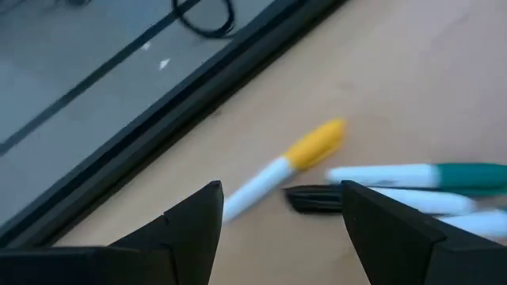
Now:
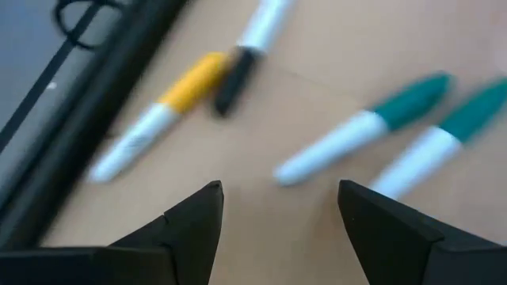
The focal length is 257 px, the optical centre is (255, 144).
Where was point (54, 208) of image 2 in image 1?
[153, 152]
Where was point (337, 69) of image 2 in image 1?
[419, 125]
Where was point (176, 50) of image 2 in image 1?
[285, 63]
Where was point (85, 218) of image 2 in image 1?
[172, 168]
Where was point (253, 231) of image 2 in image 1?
[298, 231]
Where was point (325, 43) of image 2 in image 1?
[416, 99]
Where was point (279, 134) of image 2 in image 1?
[347, 162]
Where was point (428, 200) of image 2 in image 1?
hidden
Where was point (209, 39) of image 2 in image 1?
[315, 63]
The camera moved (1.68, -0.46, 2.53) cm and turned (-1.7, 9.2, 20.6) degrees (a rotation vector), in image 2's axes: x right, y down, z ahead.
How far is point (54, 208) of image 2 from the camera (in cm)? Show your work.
Same point in image 1: (153, 152)
Lens distortion: small
Without the rotation = (153, 152) rotated by (1.7, -9.2, -20.6) degrees = (112, 191)
Shift in x = 112 - 54 = 58 px
Pixels from centre = 112 - 255 = -143 px
Depth = (focal length * move right - pixels from centre * move ahead) / shift = (257 * 1.68 - (-143) * 2.53) / 58 = (431.76 - (-361.79)) / 58 = 793.55 / 58 = 13.7 cm
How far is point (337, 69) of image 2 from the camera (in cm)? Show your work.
Same point in image 1: (419, 125)
Lens distortion: small
Without the rotation = (419, 125) rotated by (1.7, -9.2, -20.6) degrees = (351, 74)
Shift in x = 351 - 337 = 14 px
Pixels from centre = 351 - 255 = 96 px
Depth = (focal length * move right - pixels from centre * move ahead) / shift = (257 * 1.68 - 96 * 2.53) / 14 = (431.76 - 242.88) / 14 = 188.88 / 14 = 13.5 cm
